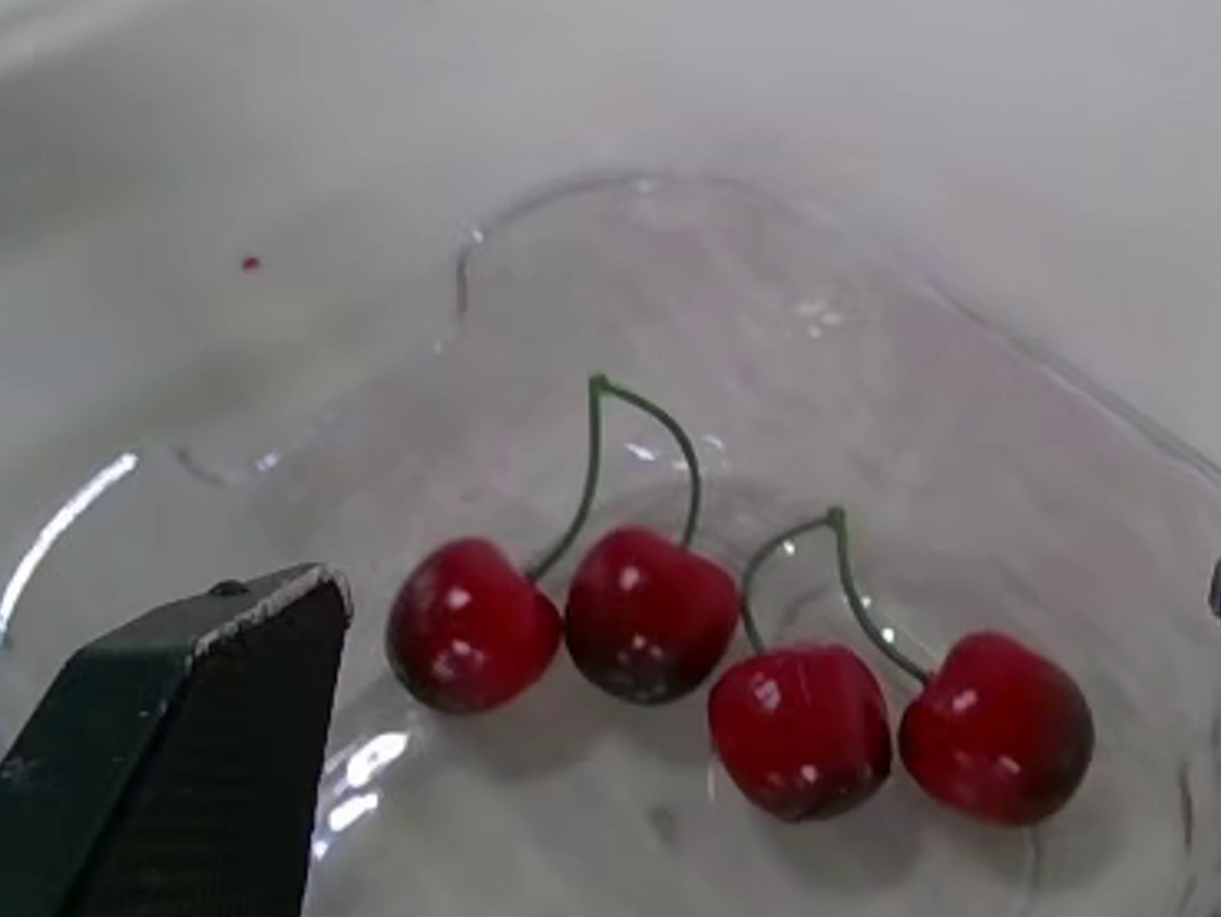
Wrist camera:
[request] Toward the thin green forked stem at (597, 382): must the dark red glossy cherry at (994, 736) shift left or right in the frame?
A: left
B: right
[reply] A
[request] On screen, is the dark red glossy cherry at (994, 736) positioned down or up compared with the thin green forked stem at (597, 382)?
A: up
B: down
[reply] B
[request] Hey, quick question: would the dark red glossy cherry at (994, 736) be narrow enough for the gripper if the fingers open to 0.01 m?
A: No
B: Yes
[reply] A
